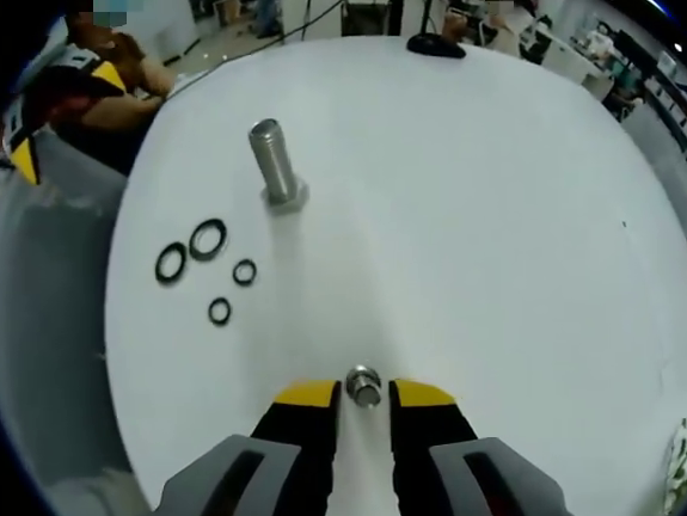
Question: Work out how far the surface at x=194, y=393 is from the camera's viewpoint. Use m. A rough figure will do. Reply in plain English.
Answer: The distance from the camera to the surface at x=194, y=393 is 0.13 meters.

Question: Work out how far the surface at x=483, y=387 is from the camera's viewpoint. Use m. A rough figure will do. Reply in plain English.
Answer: The distance from the camera to the surface at x=483, y=387 is 0.12 meters.

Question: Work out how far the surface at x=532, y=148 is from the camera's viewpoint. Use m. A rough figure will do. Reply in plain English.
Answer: The distance from the camera to the surface at x=532, y=148 is 0.21 meters.

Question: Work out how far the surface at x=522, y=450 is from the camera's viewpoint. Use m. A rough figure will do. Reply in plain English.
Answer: The distance from the camera to the surface at x=522, y=450 is 0.10 meters.

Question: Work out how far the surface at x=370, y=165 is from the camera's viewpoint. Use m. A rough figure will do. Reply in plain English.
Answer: The distance from the camera to the surface at x=370, y=165 is 0.19 meters.

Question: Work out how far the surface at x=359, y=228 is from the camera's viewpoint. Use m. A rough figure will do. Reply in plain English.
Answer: The distance from the camera to the surface at x=359, y=228 is 0.17 meters.

